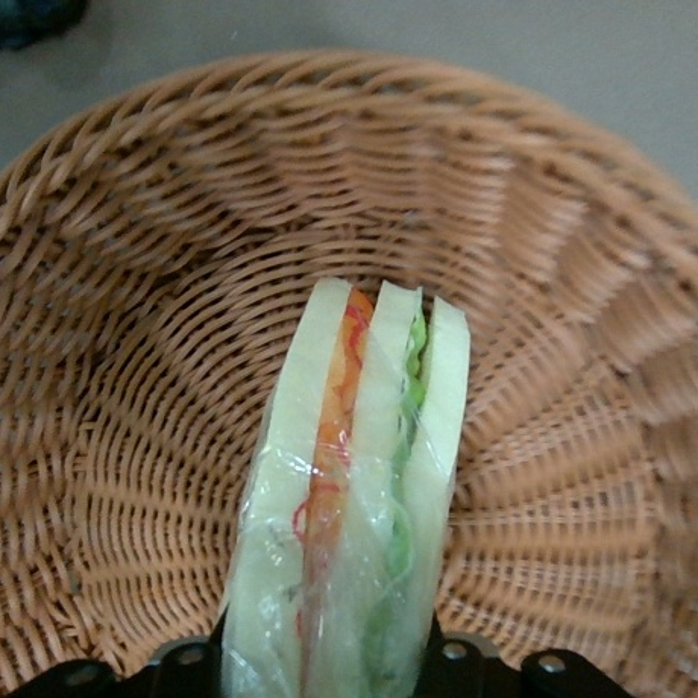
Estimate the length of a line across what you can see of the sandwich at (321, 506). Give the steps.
Actual span ≈ 4.8 cm
Edges: (246, 494), (445, 526)
Span in the image = √((445 - 246)² + (526 - 494)²) = 202 px
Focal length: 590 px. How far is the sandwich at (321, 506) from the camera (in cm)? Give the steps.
Depth = focal length × actual span / span in the image = 590 × 4.8 / 202 = 14.0 cm
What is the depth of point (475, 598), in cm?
20.2
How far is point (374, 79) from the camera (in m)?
0.151
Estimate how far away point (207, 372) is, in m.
0.208
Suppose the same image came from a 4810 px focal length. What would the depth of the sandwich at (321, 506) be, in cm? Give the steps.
Depth = focal length × actual span / span in the image = 4810 × 4.8 / 202 = 114.3 cm
